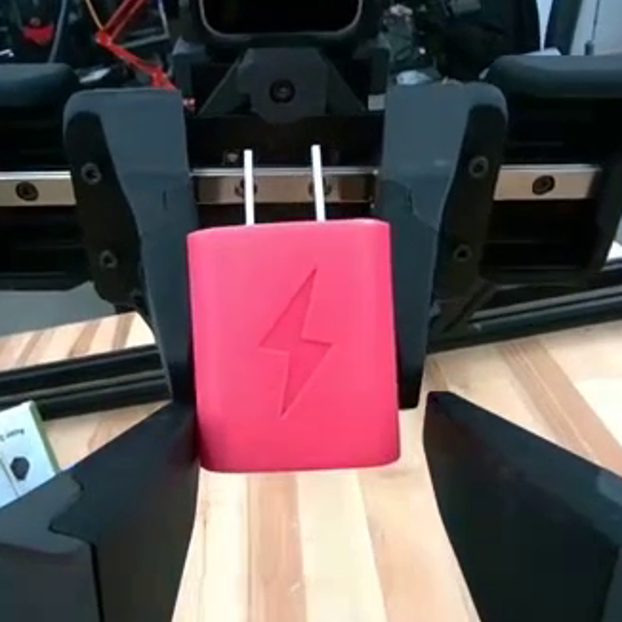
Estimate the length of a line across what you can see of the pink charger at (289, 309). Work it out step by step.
Real size ~ 3.1 cm
Edge pixels: (193, 315), (393, 304)
Size in the image = sqrt((393 - 193)**2 + (315 - 304)**2) = 200 px
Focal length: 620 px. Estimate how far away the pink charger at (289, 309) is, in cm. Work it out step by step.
Distance from the camera = focal length * real size / size in the image = 620 * 3.1 / 200 = 9.6 cm
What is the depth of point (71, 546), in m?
0.057
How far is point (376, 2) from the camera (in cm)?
16.5
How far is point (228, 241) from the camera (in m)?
0.095
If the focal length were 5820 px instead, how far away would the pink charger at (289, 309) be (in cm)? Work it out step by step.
Distance from the camera = focal length * real size / size in the image = 5820 * 3.1 / 200 = 90.2 cm
